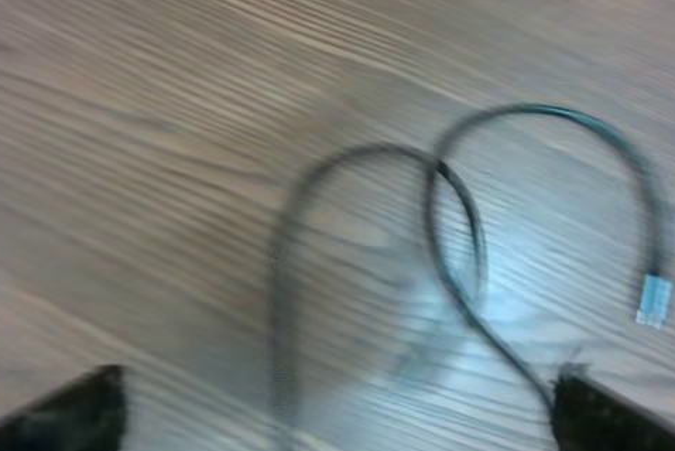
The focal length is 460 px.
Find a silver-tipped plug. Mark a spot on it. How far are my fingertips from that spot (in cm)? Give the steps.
Where the fingertips would meet: at (340, 392), depth ≈ 9.5 cm
Silver-tipped plug: at (658, 287), depth ≈ 26.4 cm
Forward = object depth − fingertip depth = 26.4 − 9.5 = 16.9 cm
Right of the fingertips ≈ 18.3 cm
Down from the fingertips ≈ 0.0 cm
Distance = √(forward² + right² + down²) = √(16.9² + 18.3² + 0.0²) = 24.9 cm
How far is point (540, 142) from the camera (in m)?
0.269
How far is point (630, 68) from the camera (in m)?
0.272
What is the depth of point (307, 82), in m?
0.273
